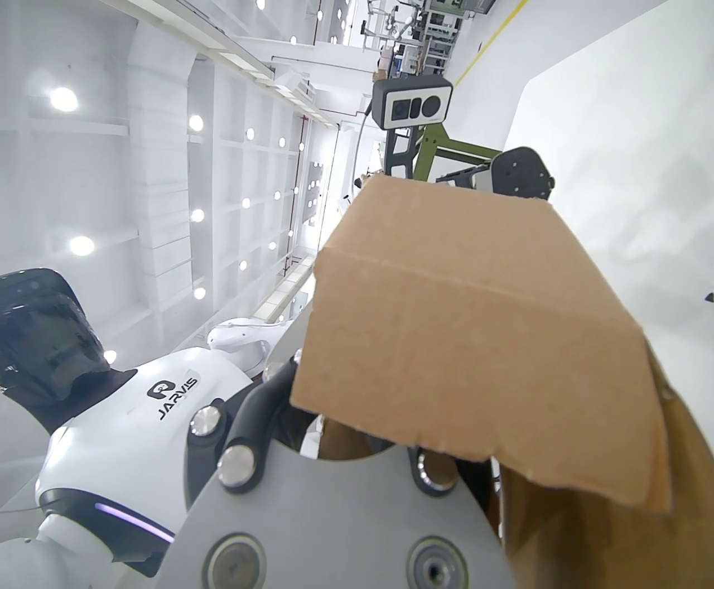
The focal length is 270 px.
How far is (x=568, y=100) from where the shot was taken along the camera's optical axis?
373 mm

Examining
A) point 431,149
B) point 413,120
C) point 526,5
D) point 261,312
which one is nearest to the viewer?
point 413,120

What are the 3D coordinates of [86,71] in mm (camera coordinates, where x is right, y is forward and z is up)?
(-3218, 2738, 2530)

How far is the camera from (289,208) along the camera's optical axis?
22.051 feet

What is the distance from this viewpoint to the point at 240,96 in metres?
4.482

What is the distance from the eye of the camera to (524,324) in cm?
4.9

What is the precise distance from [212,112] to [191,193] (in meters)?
1.348

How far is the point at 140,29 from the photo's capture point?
114.90 inches

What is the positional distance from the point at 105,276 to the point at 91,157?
1616mm

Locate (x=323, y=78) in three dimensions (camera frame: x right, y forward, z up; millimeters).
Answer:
(-483, 4068, 3244)

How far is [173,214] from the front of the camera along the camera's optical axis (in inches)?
161.18

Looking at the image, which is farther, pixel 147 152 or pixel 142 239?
pixel 142 239

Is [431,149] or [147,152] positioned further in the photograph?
[147,152]

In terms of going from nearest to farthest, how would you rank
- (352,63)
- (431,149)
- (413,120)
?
(413,120)
(431,149)
(352,63)

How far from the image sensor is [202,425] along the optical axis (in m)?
0.072

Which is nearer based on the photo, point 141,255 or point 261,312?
point 141,255

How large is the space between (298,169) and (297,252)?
208.2cm

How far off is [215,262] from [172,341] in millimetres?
1577

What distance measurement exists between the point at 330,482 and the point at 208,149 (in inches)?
205.03

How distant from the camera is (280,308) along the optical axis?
6168mm

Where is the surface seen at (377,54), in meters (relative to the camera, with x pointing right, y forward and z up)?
(0.348, 3.594, 3.243)

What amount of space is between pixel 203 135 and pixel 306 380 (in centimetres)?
529.5

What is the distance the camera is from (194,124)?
13.327 ft
